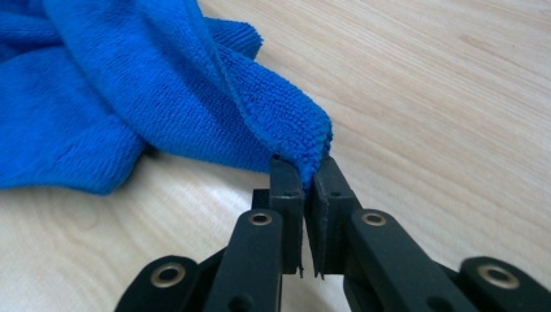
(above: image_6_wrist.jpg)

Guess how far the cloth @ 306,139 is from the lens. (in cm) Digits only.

9.6

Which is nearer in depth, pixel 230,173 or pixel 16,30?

pixel 230,173

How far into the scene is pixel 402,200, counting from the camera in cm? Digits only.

12.9

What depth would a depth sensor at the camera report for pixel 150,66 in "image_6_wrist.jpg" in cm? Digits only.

14.4

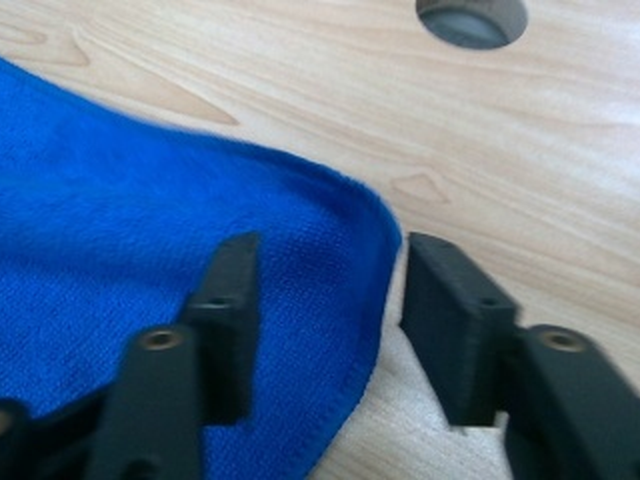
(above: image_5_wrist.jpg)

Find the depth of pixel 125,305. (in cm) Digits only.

12.1

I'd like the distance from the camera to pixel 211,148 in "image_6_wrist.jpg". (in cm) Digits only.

13.3

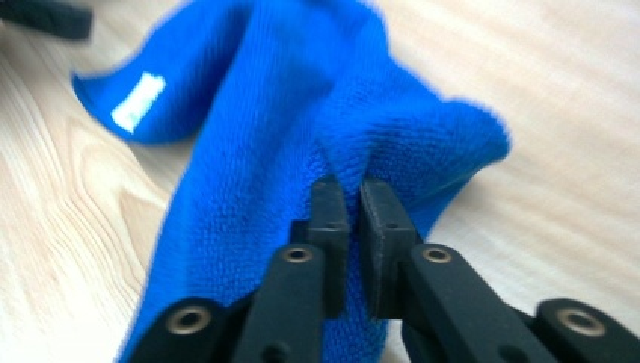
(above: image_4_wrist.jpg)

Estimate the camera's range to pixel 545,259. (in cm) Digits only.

12.0

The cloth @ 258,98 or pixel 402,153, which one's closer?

pixel 402,153

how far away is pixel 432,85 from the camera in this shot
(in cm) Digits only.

16.8

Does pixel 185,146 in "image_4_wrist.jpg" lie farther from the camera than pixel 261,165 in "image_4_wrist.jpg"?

yes

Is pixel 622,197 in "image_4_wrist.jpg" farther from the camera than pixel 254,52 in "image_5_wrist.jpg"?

no

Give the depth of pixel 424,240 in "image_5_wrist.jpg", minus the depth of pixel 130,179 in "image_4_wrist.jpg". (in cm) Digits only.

-6.4

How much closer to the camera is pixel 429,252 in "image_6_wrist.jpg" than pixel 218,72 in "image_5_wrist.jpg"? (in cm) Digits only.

6.1

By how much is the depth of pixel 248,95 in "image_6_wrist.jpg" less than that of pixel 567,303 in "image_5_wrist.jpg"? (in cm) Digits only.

3.6

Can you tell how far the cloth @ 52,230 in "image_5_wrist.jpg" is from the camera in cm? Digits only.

12.3

